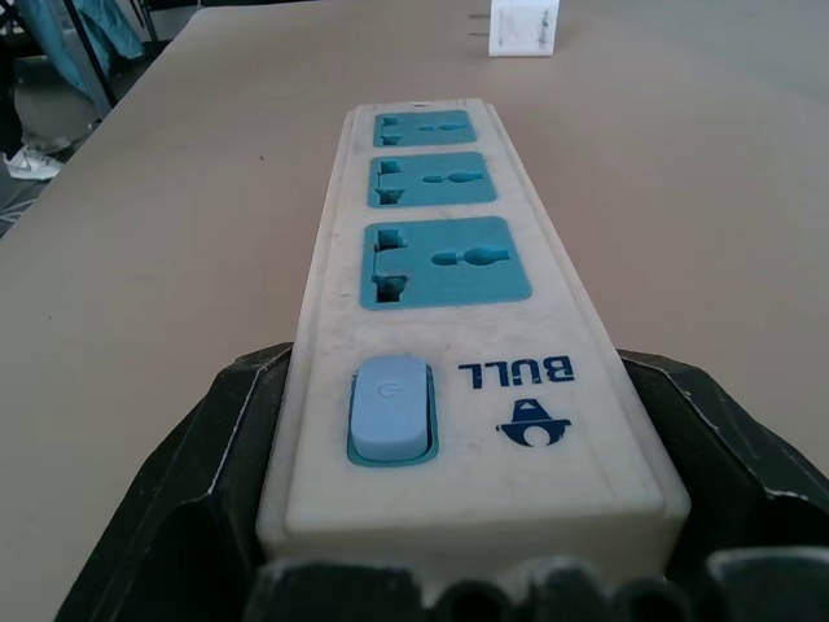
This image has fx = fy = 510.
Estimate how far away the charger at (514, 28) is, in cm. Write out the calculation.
Physical span ≈ 4.5 cm
Edges: (490, 28), (556, 28)
Apparent span = 556 - 490 = 66 px
Depth = focal length × physical span / apparent span = 510 × 4.5 / 66 = 34.8 cm
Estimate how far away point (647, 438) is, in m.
0.071
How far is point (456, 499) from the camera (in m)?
0.065
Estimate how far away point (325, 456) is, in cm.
7.0
